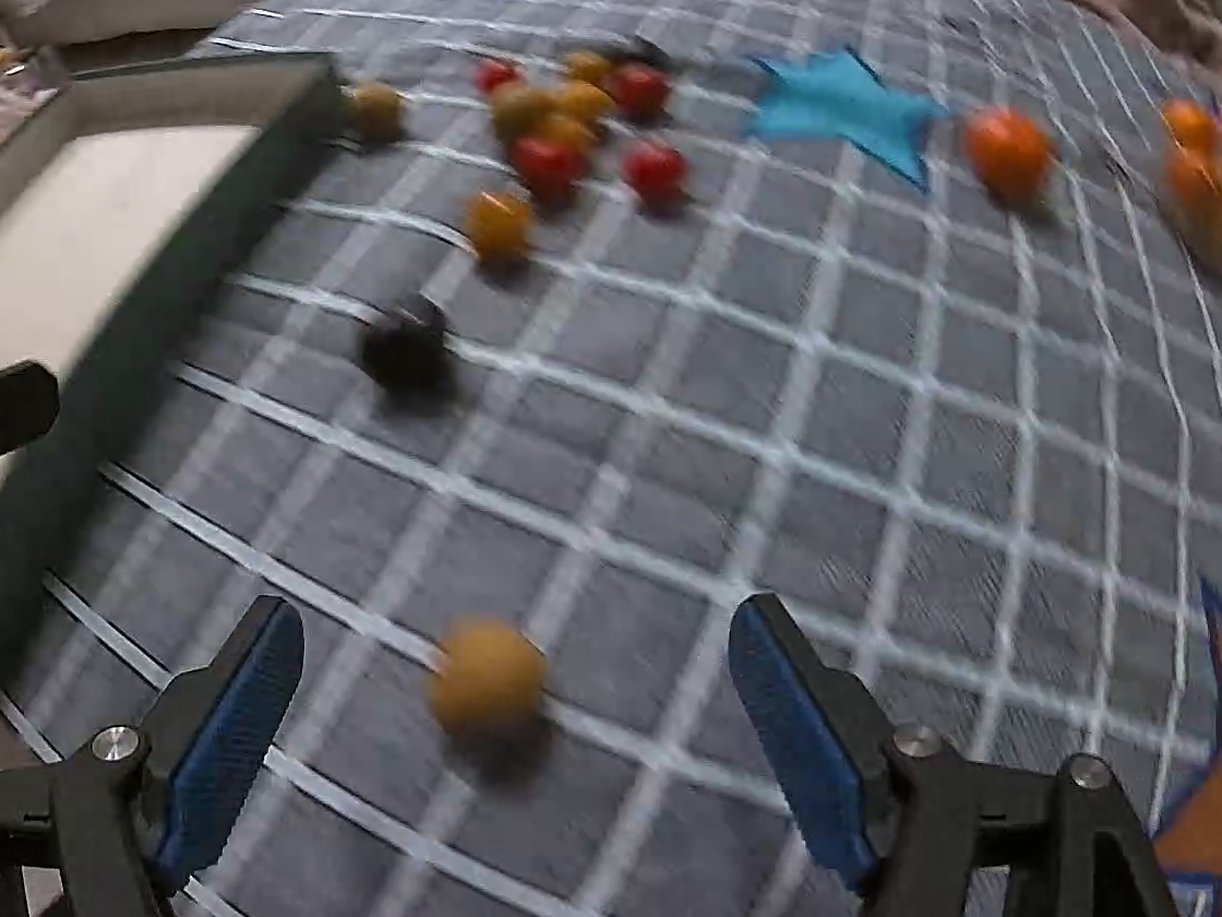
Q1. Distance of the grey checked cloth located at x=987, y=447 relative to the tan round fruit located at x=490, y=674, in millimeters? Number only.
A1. 157

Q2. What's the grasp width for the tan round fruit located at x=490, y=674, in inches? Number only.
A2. 1.0

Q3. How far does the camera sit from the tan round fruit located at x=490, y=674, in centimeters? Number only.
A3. 13.3

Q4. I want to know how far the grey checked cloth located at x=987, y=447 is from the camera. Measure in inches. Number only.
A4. 6.5

